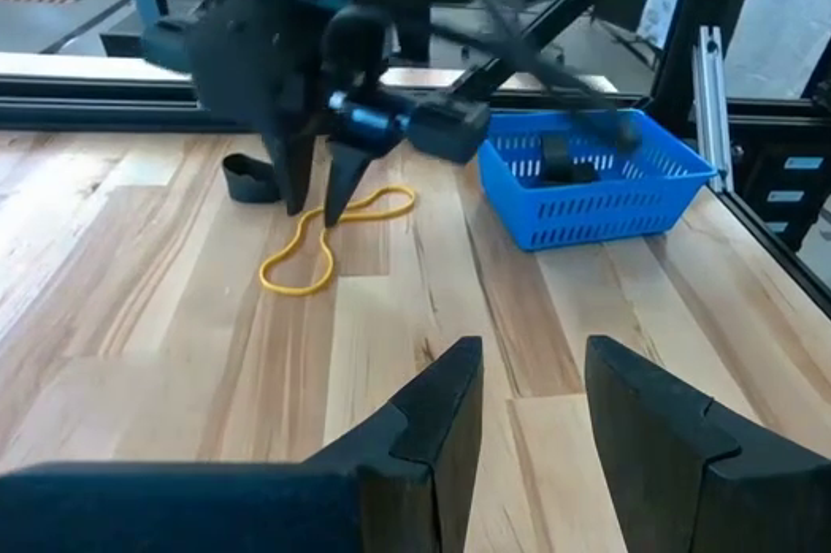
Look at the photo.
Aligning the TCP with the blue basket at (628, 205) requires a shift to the right.
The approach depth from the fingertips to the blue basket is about 0.253 metres.
